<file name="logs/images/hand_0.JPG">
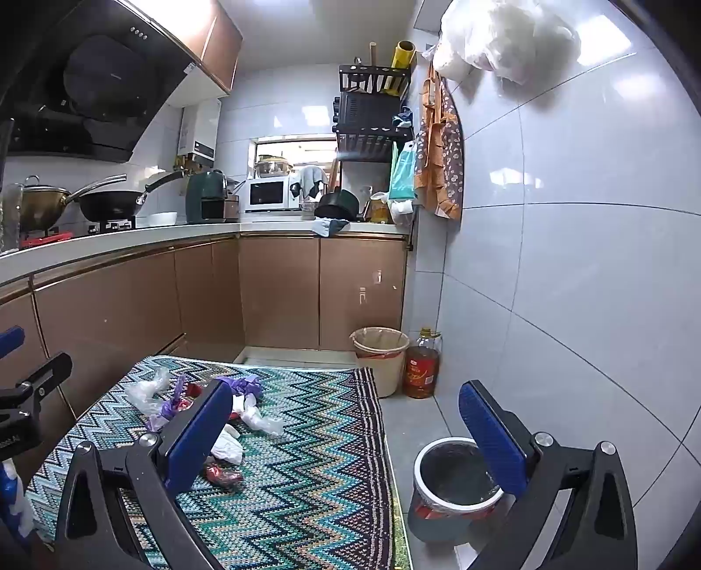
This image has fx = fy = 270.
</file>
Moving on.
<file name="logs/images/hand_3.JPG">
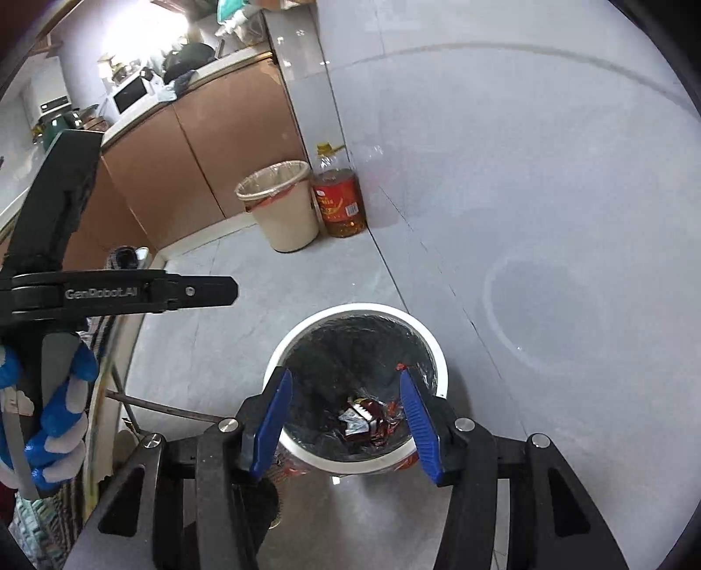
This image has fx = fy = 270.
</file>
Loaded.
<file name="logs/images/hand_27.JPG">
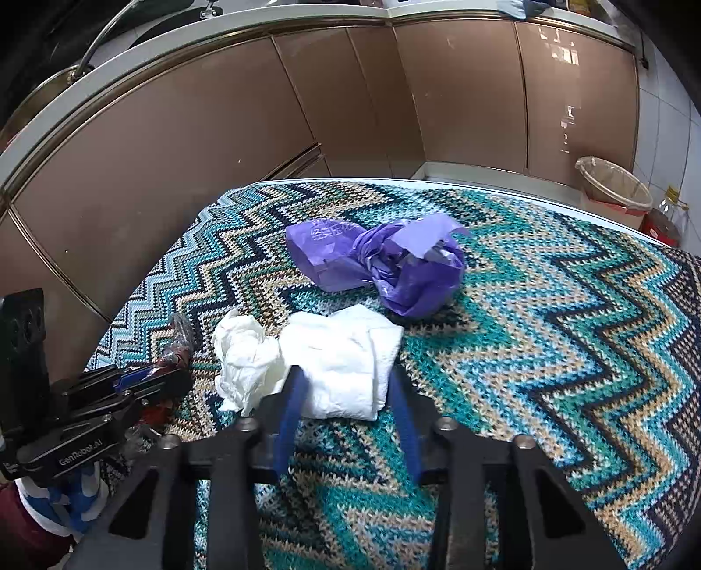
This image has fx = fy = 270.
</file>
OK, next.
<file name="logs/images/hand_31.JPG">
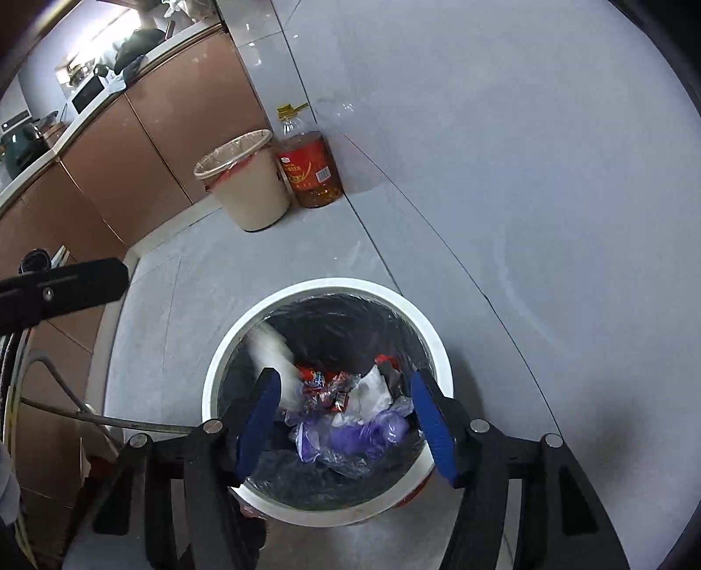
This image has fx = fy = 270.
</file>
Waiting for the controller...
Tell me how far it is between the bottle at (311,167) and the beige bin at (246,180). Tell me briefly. ~0.20 meters
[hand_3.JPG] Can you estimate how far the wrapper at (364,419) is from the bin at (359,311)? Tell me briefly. Approximately 0.20 meters.
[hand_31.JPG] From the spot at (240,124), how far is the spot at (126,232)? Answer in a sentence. That's roughly 0.75 meters.
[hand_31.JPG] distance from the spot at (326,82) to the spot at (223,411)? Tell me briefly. About 0.54 meters, straight-line.
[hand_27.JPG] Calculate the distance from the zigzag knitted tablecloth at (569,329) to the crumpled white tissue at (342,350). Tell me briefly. Approximately 0.12 meters.
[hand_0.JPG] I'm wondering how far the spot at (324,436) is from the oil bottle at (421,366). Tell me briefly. Around 0.90 meters, point to point.
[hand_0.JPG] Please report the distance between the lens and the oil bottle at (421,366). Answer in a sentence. Its depth is about 1.21 meters.
